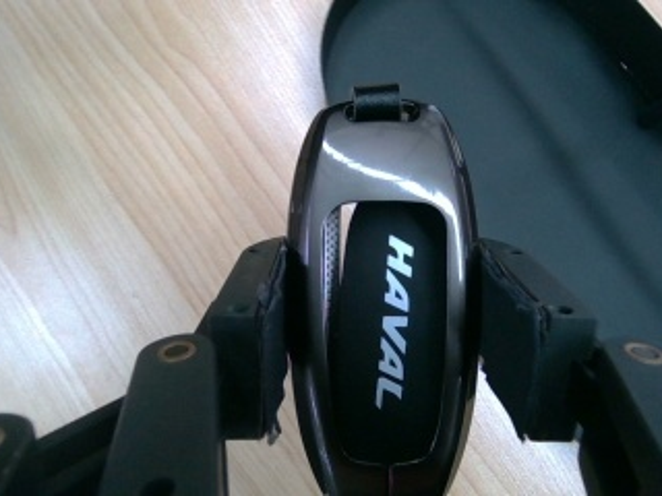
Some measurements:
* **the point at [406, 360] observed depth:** 8.8 cm
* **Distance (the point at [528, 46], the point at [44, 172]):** 26.9 cm
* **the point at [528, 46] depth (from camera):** 24.0 cm
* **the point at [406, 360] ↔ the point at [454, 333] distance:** 1.1 cm
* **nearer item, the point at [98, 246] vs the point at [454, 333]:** The point at [454, 333]
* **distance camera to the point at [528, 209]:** 23.1 cm
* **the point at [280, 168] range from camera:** 23.8 cm
